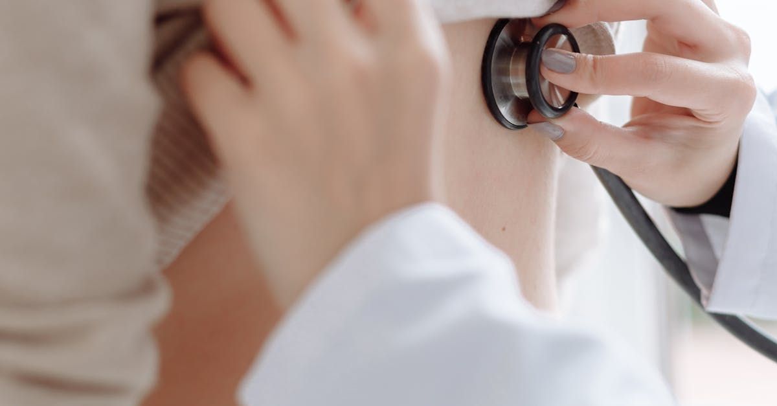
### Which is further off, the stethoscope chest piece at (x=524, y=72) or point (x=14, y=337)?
the stethoscope chest piece at (x=524, y=72)

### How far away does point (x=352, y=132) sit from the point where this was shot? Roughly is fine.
347 mm

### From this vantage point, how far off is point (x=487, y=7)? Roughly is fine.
420 mm

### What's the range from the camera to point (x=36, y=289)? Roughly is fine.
339 mm

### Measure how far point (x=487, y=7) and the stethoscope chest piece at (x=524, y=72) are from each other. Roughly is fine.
49 mm

